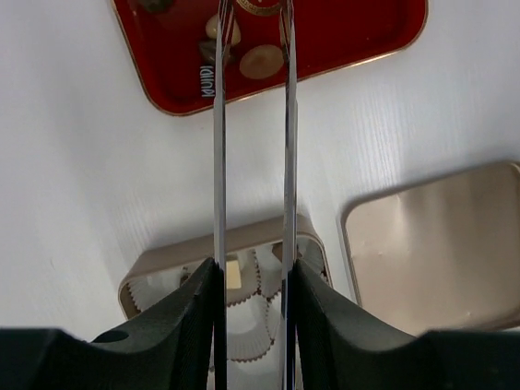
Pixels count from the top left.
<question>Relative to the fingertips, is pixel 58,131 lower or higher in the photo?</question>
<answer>In the photo, pixel 58,131 appears higher than the fingertips.</answer>
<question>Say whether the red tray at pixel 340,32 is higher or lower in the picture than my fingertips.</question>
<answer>The red tray at pixel 340,32 is higher in the picture.</answer>
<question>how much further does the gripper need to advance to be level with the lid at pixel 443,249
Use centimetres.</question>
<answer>The lid at pixel 443,249 is 13.4cm ahead.</answer>
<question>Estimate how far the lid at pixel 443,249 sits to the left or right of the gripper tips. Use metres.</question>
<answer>Around 0.191m right.</answer>
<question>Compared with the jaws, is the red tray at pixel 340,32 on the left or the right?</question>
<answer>Right, that's it.</answer>
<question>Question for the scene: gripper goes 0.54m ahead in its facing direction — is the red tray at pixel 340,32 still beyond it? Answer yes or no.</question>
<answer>No.</answer>
